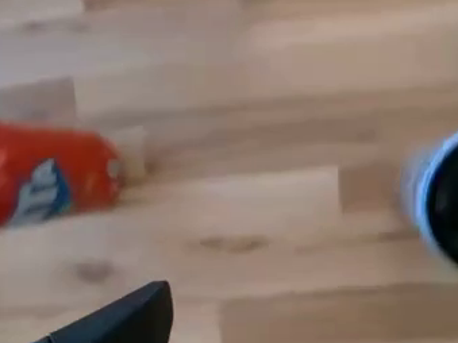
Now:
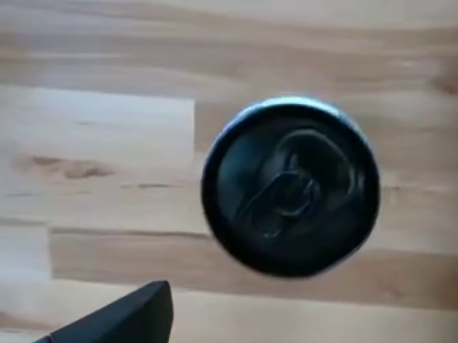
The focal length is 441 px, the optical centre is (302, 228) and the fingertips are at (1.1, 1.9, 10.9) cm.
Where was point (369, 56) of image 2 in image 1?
out of view
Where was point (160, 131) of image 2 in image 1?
[309, 199]
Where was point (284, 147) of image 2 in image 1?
out of view
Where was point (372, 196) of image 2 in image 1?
out of view
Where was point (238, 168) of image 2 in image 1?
[454, 189]
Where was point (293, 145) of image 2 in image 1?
out of view
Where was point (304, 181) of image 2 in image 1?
out of view
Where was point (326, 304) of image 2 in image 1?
out of view
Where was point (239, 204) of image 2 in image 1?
out of view
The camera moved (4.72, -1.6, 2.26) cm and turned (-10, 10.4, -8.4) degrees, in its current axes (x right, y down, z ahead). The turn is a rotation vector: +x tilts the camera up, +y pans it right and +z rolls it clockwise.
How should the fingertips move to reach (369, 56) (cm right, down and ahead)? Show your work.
Match in image 1: out of view, so can't triangulate
Estimated depth ≈ 26.9 cm
Right of the camera = (x − centre x) × depth / focal length = (369 − 302) × 26.9 / 441 = 4.1 cm
Down from the camera = (y − centre y) × depth / focal length = (56 − 228) × 26.9 / 441 = -10.5 cm
Offset = (right, down, depth) − fingertips = (4.1, -10.5, 26.9) − (1.1, 1.9, 10.9) = (3.0, -12.4, 16.0) cm
Would the fingertips close on that exact spot? no
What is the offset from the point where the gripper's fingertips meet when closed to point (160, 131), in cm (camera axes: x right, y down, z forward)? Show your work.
Match in image 1: (309, 199)
Lens distortion: small
Without the rotation = (309, 199) rotated by (10, -10.4, 8.4) degrees = (238, 115)
Shift in x = 238 − 160 = 78 px
Pixels from centre = 238 − 302 = -64 px
Depth = (focal length × move right − pixels from centre × move ahead) / shift = (441 × 4.72 − (-64) × 2.26) / 78 = (2081.52 − (-144.64)) / 78 = 2226.16 / 78 = 28.5 cm
Right of the camera = (x − centre x) × depth / focal length = (160 − 302) × 28.5 / 441 = -9.2 cm
Down from the camera = (y − centre y) × depth / focal length = (131 − 228) × 28.5 / 441 = -6.3 cm
Offset = (right, down, depth) − fingertips = (-9.2, -6.3, 28.5) − (1.1, 1.9, 10.9) = (-10.3, -8.2, 17.6) cm
Would the fingertips close on that exact spot? no
